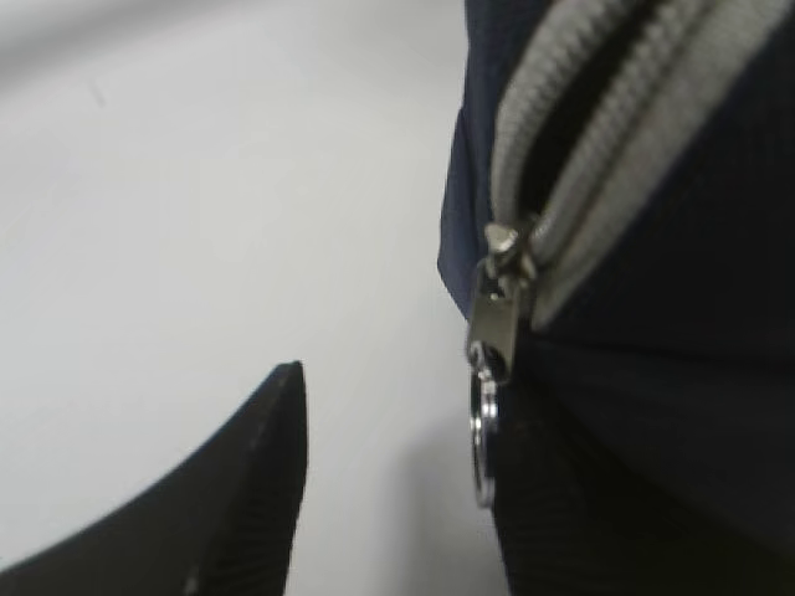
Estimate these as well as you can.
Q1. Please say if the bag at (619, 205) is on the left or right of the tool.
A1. right

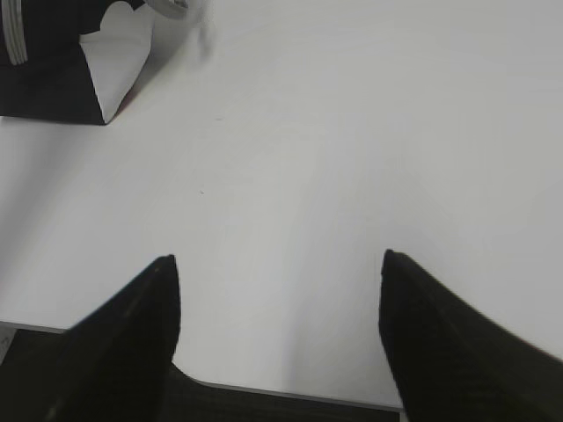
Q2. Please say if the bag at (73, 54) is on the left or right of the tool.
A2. left

